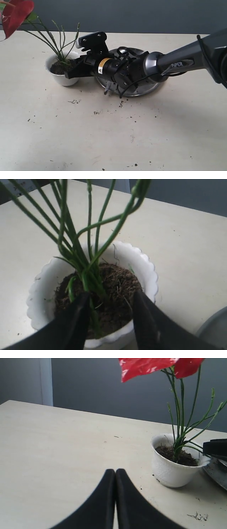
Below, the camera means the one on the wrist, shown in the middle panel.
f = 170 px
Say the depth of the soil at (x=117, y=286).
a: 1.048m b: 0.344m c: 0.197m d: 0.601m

c

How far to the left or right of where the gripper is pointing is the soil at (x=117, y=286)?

0.006m to the right

